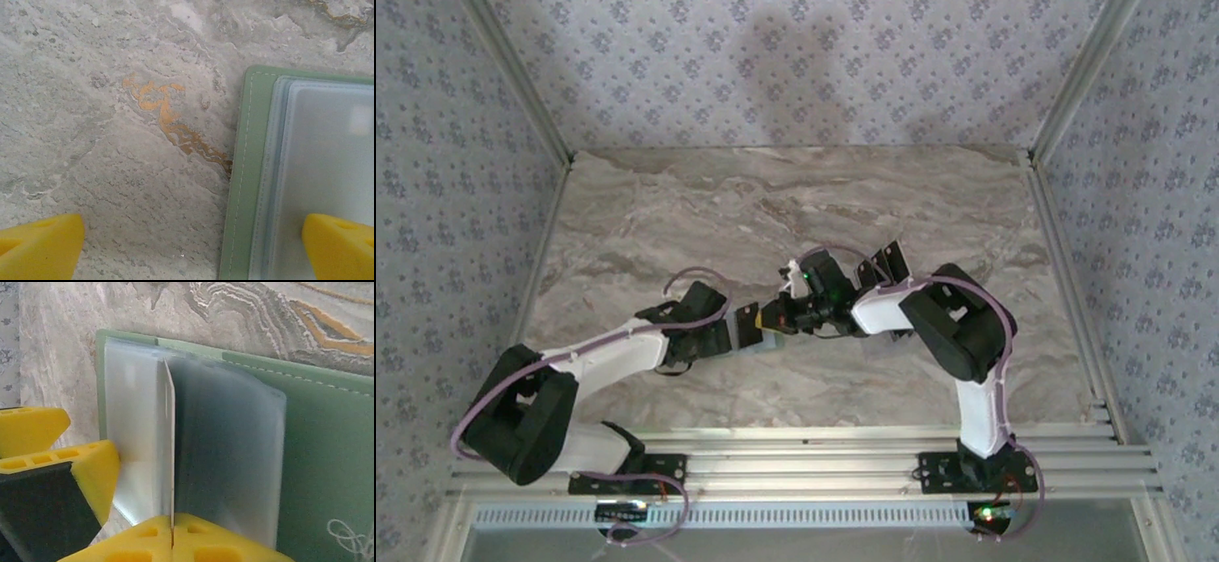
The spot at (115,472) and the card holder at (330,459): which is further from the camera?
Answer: Comparing how far the spot at (115,472) and the card holder at (330,459) are from the camera, the farther is the spot at (115,472).
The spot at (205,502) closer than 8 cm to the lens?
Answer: No
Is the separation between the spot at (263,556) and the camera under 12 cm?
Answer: Yes
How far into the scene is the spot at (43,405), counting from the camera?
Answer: In this image, the depth of the spot at (43,405) is roughly 36.1 cm.
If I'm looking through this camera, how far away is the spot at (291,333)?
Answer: In this image, the depth of the spot at (291,333) is roughly 8.7 cm.
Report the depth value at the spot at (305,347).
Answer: The spot at (305,347) is at a depth of 8.4 cm.
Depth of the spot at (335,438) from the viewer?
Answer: The photo places the spot at (335,438) at a depth of 7.9 cm.
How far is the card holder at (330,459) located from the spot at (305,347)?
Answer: The distance of the card holder at (330,459) from the spot at (305,347) is about 3.0 cm.
